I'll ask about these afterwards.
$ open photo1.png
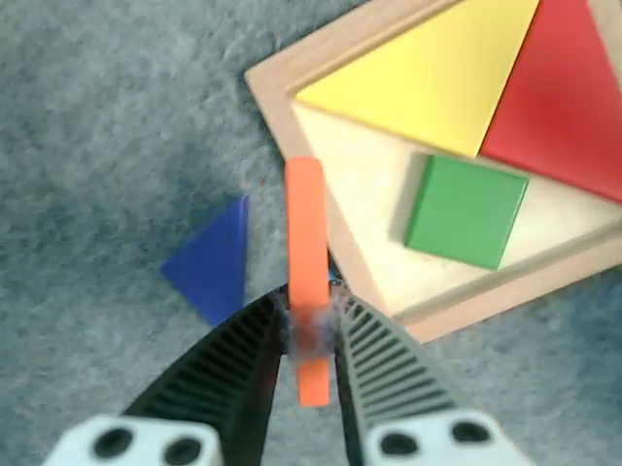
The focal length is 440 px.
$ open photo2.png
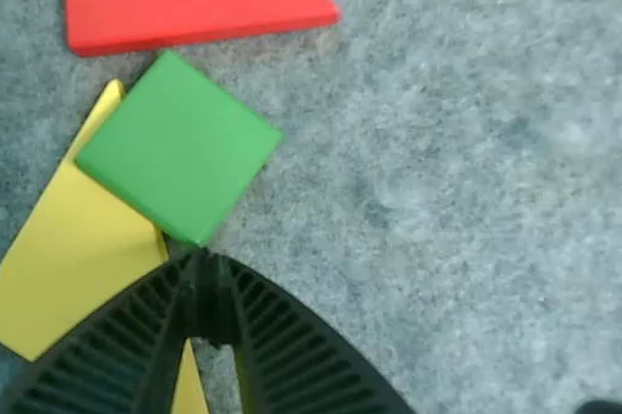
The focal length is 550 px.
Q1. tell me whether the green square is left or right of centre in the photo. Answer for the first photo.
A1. Right

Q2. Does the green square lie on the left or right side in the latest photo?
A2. Left

